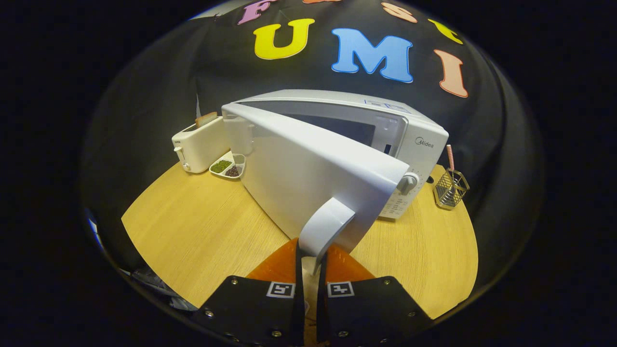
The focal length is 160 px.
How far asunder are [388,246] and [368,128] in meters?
0.262

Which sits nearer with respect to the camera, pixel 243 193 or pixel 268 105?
pixel 268 105

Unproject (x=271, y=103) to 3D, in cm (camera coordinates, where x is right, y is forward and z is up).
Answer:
(-7.3, 24.0, 15.2)

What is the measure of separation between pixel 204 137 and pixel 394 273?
0.681 meters

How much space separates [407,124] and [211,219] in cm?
44.6

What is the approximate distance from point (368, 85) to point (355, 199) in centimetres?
64.1

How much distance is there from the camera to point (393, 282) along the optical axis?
59mm

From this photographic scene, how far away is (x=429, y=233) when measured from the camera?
0.930 feet

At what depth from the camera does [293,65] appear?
1.688 ft

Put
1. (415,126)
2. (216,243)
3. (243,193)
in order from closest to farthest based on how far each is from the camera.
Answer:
(415,126)
(216,243)
(243,193)

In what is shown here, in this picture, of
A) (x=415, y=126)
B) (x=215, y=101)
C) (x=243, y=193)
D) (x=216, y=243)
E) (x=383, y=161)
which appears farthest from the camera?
(x=215, y=101)

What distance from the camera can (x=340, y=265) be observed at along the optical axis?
0.293 feet

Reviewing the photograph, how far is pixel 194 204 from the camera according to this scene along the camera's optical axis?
1.143ft

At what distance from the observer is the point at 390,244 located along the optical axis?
0.276 meters

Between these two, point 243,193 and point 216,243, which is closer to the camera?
point 216,243

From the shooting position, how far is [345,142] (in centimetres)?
10.9

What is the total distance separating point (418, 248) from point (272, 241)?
0.313m

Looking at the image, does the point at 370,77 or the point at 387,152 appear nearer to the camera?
the point at 387,152

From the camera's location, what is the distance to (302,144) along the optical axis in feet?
0.368

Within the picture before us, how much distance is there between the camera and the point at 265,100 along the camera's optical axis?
0.239m

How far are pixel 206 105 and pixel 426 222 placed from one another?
1.256m

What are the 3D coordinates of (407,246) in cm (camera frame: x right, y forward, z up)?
(20.2, 26.5, -16.5)

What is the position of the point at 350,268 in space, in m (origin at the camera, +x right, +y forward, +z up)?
(0.025, 0.085, -0.066)
